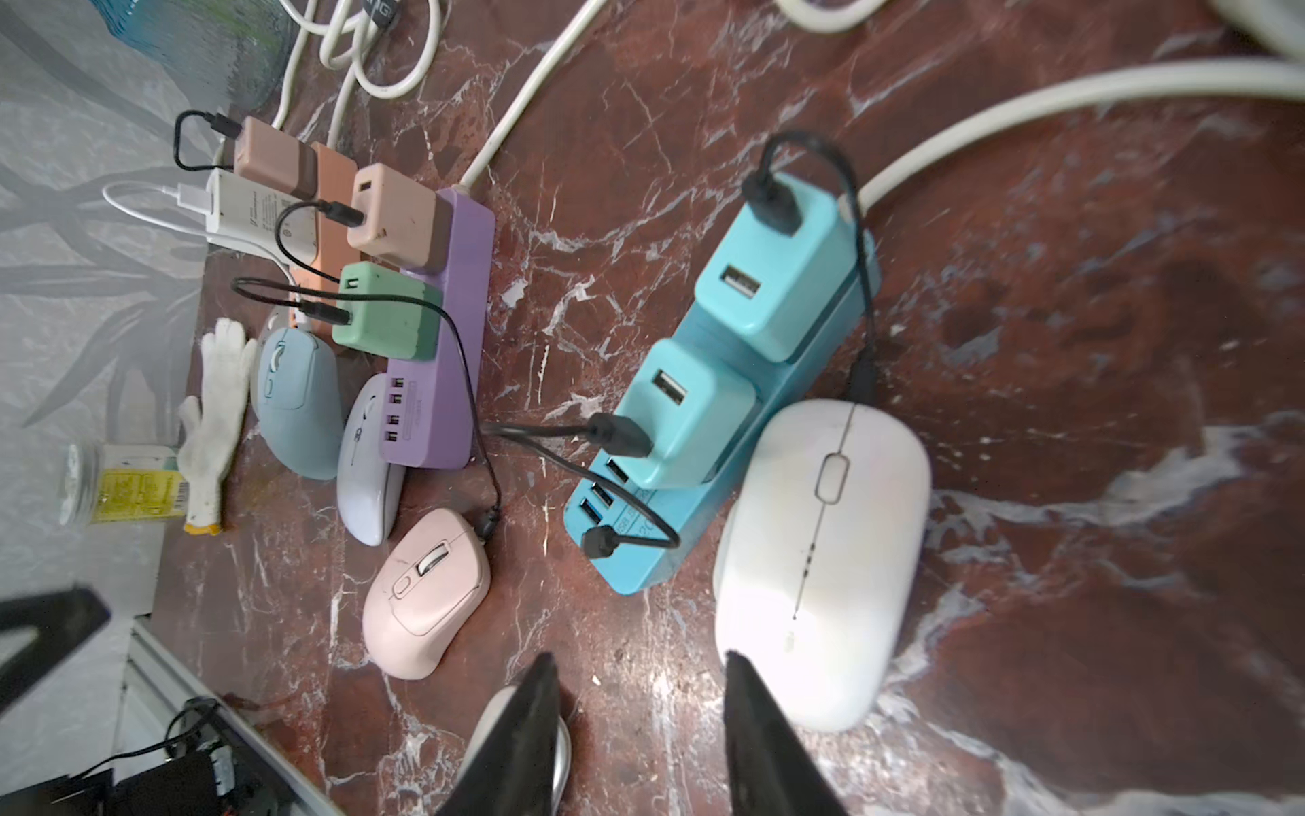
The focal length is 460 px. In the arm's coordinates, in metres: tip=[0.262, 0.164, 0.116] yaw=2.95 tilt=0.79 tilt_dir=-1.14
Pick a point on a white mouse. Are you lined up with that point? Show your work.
White mouse: pixel (818, 553)
Where the gripper would land, going straight down: (751, 597)
Error right in the picture ≈ 0.023 m
Error up in the picture ≈ 0.016 m
Picture right, in the arm's axes = (cos(yaw), sin(yaw)) = (cos(2.95), sin(2.95)) = (-0.982, 0.190)
Picture up, in the arm's axes = (-sin(yaw), cos(yaw)) = (-0.190, -0.982)
Move = error right × picture right + error up × picture up = 0.023 × (-0.982, 0.190) + 0.016 × (-0.190, -0.982) = (-0.026, -0.011) m
New position = tip + move = (0.262, 0.164) + (-0.026, -0.011) = (0.236, 0.153) m
Distance to move = √((-0.026)² + (-0.011)²) = 0.028 m
Lined up (within 0.02 m)? 0.028 ≥ 0.02, so no
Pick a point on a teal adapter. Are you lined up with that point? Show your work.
Teal adapter: pixel (772, 276)
Where the gripper would land, going straight down: (751, 597)
Error right in the picture ≈ 0.022 m
Error up in the picture ≈ 0.089 m
Picture right, in the arm's axes = (cos(yaw), sin(yaw)) = (cos(2.95), sin(2.95)) = (-0.982, 0.190)
Picture up, in the arm's axes = (-sin(yaw), cos(yaw)) = (-0.190, -0.982)
Move = error right × picture right + error up × picture up = 0.022 × (-0.982, 0.190) + 0.089 × (-0.190, -0.982) = (-0.039, -0.083) m
New position = tip + move = (0.262, 0.164) + (-0.039, -0.083) = (0.223, 0.081) m
Distance to move = √((-0.039)² + (-0.083)²) = 0.092 m
Lined up (within 0.02 m)? 0.092 ≥ 0.02, so no
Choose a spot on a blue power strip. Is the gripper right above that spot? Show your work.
Blue power strip: pixel (636, 568)
Where the gripper would land, going straight down: (751, 597)
Error right in the picture ≈ -0.048 m
Error up in the picture ≈ 0.005 m
Picture right, in the arm's axes = (cos(yaw), sin(yaw)) = (cos(2.95), sin(2.95)) = (-0.982, 0.190)
Picture up, in the arm's axes = (-sin(yaw), cos(yaw)) = (-0.190, -0.982)
Move = error right × picture right + error up × picture up = -0.048 × (-0.982, 0.190) + 0.005 × (-0.190, -0.982) = (0.046, -0.014) m
New position = tip + move = (0.262, 0.164) + (0.046, -0.014) = (0.308, 0.150) m
Distance to move = √(0.046² + (-0.014)²) = 0.048 m
Lined up (within 0.02 m)? 0.048 ≥ 0.02, so no
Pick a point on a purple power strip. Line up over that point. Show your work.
Purple power strip: pixel (428, 412)
Where the gripper would land, going straight down: (751, 597)
Error right in the picture ≈ -0.188 m
Error up in the picture ≈ 0.075 m
Picture right, in the arm's axes = (cos(yaw), sin(yaw)) = (cos(2.95), sin(2.95)) = (-0.982, 0.190)
Picture up, in the arm's axes = (-sin(yaw), cos(yaw)) = (-0.190, -0.982)
Move = error right × picture right + error up × picture up = -0.188 × (-0.982, 0.190) + 0.075 × (-0.190, -0.982) = (0.170, -0.109) m
New position = tip + move = (0.262, 0.164) + (0.170, -0.109) = (0.432, 0.055) m
Distance to move = √(0.170² + (-0.109)²) = 0.202 m
Lined up before moving (within 0.02 m)? 0.202 ≥ 0.02, so no
